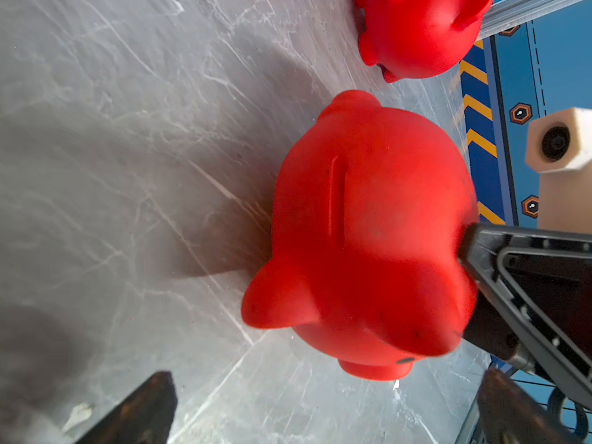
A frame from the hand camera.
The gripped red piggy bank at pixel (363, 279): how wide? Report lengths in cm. About 8.9 centimeters
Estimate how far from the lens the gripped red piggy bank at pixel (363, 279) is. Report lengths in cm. About 11.9 centimeters
